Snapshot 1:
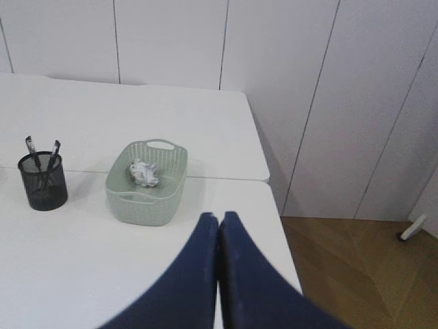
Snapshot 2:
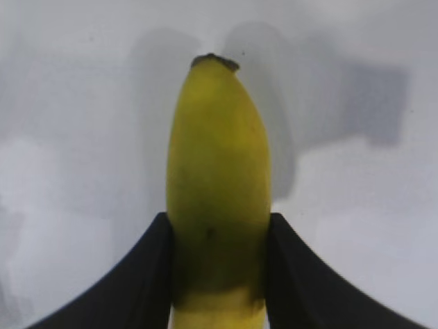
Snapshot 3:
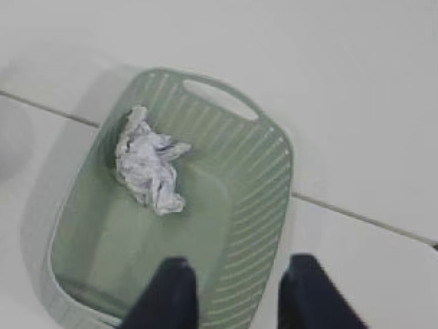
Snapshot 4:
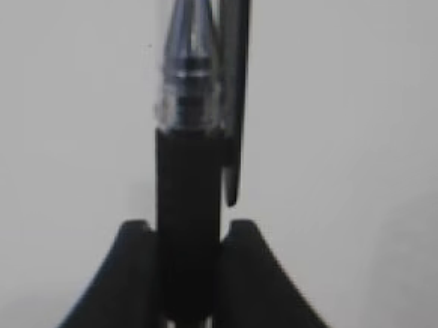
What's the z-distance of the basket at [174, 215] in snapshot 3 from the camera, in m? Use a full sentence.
The image puts the basket at [174, 215] in snapshot 3 at a depth of 0.61 m.
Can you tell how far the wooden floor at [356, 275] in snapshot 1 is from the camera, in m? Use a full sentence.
Seen from the camera, the wooden floor at [356, 275] in snapshot 1 lies at a depth of 1.50 m.
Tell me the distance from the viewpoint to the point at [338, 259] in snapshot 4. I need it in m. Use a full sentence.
The distance between the lens and the point at [338, 259] in snapshot 4 is 0.31 m.
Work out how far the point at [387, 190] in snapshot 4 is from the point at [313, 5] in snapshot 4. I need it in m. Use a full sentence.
The vector from the point at [387, 190] in snapshot 4 to the point at [313, 5] in snapshot 4 has a length of 0.15 m.
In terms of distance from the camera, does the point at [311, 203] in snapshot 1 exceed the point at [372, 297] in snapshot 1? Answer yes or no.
yes
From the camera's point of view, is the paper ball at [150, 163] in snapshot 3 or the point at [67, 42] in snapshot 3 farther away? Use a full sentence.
Of the point at [67, 42] in snapshot 3 and the paper ball at [150, 163] in snapshot 3, the camera is farther from the point at [67, 42] in snapshot 3.
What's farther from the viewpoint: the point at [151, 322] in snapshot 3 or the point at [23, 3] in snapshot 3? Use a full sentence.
Out of the point at [151, 322] in snapshot 3 and the point at [23, 3] in snapshot 3, the one further from the camera is the point at [23, 3] in snapshot 3.
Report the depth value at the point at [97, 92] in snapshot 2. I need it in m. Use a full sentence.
The distance from the camera to the point at [97, 92] in snapshot 2 comes out to 0.12 m.
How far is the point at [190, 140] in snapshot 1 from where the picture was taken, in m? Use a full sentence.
Looking through the camera, the point at [190, 140] in snapshot 1 is about 1.02 m away.
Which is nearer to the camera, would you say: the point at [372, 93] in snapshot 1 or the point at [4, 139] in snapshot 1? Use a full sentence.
Between the point at [372, 93] in snapshot 1 and the point at [4, 139] in snapshot 1, the one closer to the camera is the point at [4, 139] in snapshot 1.
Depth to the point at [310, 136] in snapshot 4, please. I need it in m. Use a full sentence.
The point at [310, 136] in snapshot 4 lies at roughly 0.36 m from the camera.
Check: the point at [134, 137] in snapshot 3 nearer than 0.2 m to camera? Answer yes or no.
no
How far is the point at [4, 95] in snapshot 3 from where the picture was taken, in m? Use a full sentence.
Along the camera's viewing axis, the point at [4, 95] in snapshot 3 is 0.60 m out.
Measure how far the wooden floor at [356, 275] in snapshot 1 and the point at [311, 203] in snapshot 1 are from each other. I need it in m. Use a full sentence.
distance from the wooden floor at [356, 275] in snapshot 1 to the point at [311, 203] in snapshot 1 is roughly 0.39 m
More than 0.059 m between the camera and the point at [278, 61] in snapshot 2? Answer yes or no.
yes
